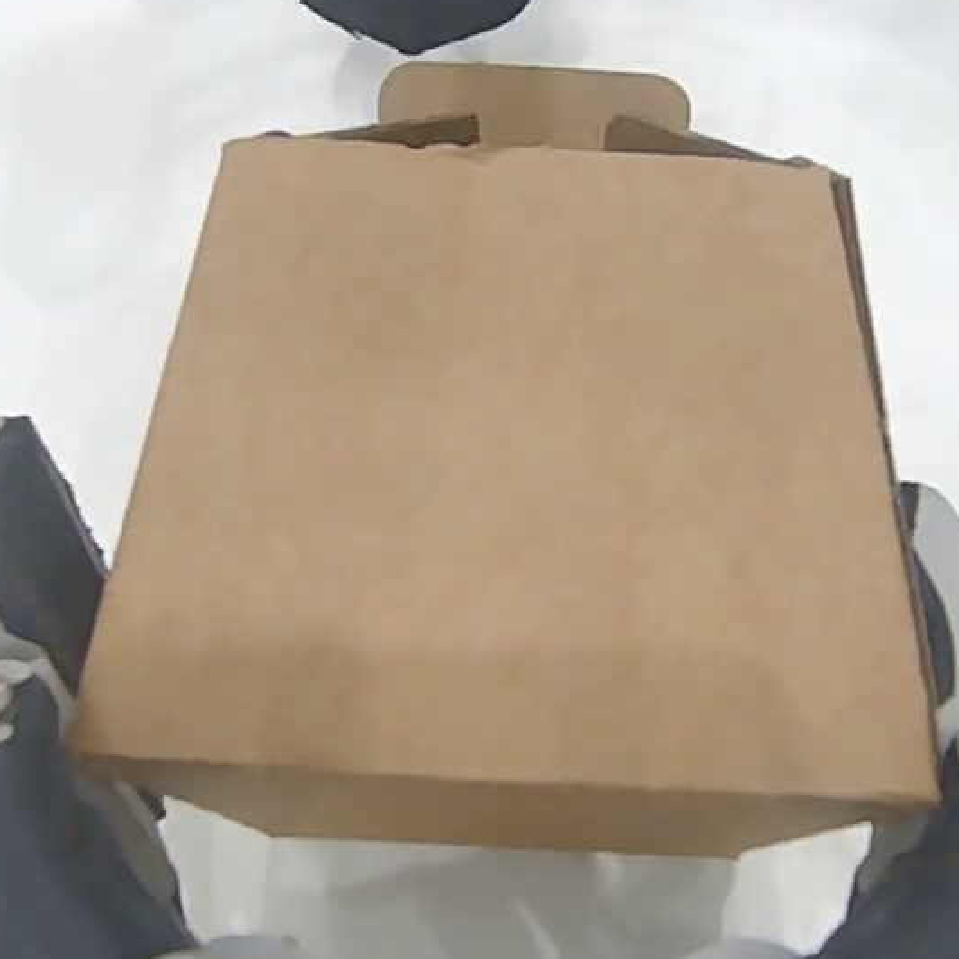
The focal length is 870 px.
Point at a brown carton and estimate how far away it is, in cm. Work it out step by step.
Location: (517, 384)
Edge pixels: (145, 438), (895, 477)
Span in the image = sqrt((895 - 145)^2 + (477 - 438)^2) = 751 px
Physical span: about 8.4 cm
Depth = focal length * physical span / span in the image = 870 * 8.4 / 751 = 9.7 cm
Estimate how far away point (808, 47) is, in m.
0.251
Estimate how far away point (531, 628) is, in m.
0.087
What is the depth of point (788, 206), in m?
0.110
